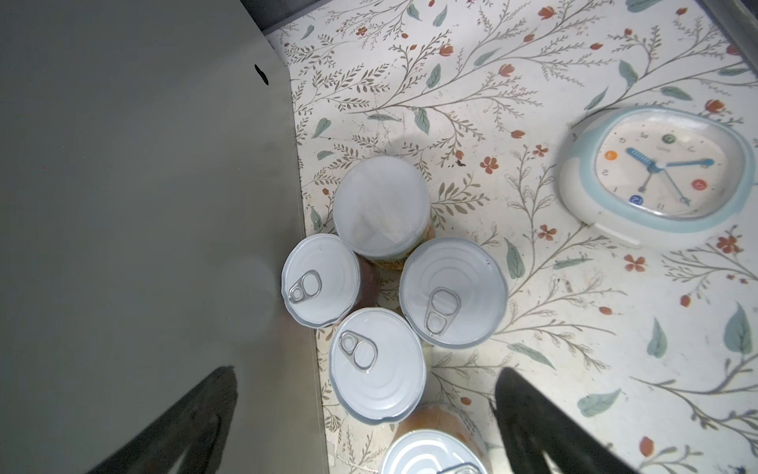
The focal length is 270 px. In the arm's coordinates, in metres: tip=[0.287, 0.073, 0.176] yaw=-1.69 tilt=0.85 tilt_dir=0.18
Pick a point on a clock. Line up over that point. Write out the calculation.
Clock: pixel (656, 172)
Where the gripper would land: (410, 355)
Error right in the picture ≈ 0.186 m
Error up in the picture ≈ 0.117 m
Picture right, in the arm's axes = (cos(yaw), sin(yaw)) = (cos(-1.69), sin(-1.69)) = (-0.119, -0.993)
Picture up, in the arm's axes = (-sin(yaw), cos(yaw)) = (0.993, -0.119)
Move = error right * picture right + error up * picture up = 0.186 * (-0.119, -0.993) + 0.117 * (0.993, -0.119) = (0.094, -0.199) m
Target = tip + move = (0.287, 0.073) + (0.094, -0.199) = (0.381, -0.126) m
Distance to move = sqrt(0.094^2 + (-0.199)^2) = 0.220 m
Lined up to begin with (within 0.02 m)? 0.220 >= 0.02, so no
